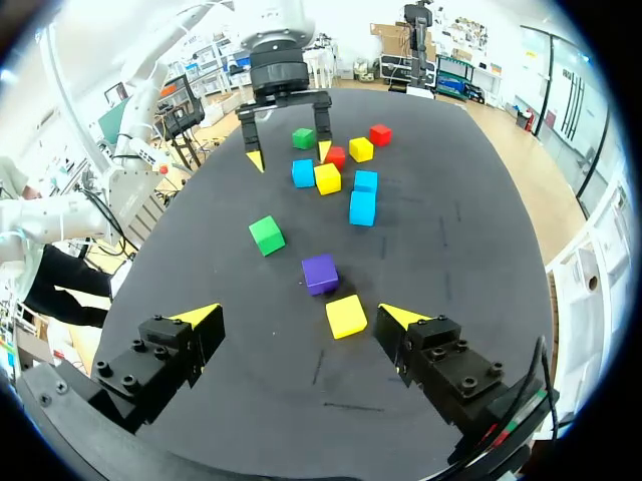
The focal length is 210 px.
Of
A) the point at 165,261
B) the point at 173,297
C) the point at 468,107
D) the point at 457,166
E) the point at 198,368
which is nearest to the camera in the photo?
the point at 198,368

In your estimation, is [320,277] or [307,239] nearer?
[320,277]

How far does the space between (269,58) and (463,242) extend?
1.093 ft

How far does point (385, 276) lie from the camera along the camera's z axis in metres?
0.22

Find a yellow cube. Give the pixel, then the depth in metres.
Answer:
[346,316], 0.171 metres

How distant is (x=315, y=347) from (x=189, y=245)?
0.23m

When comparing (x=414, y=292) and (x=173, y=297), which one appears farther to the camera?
(x=173, y=297)

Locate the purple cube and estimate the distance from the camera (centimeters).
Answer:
(319, 274), 19.9 centimeters

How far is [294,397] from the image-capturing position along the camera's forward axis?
0.16 meters

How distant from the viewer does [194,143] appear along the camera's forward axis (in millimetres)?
2270

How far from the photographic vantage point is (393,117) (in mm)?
436

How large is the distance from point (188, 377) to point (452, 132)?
59.9cm

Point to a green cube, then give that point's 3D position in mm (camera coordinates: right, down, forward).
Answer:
(268, 235), at (-44, 3, 234)

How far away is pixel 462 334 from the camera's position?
0.16 m

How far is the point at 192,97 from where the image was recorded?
141.7 centimetres

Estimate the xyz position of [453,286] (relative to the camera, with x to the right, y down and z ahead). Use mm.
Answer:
(167, 60, 195)

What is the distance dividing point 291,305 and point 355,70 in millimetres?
4298

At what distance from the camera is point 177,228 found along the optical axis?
30.7 centimetres

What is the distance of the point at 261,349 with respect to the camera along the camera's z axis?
0.19 meters

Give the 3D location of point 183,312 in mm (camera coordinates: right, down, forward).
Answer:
(-156, 98, 219)
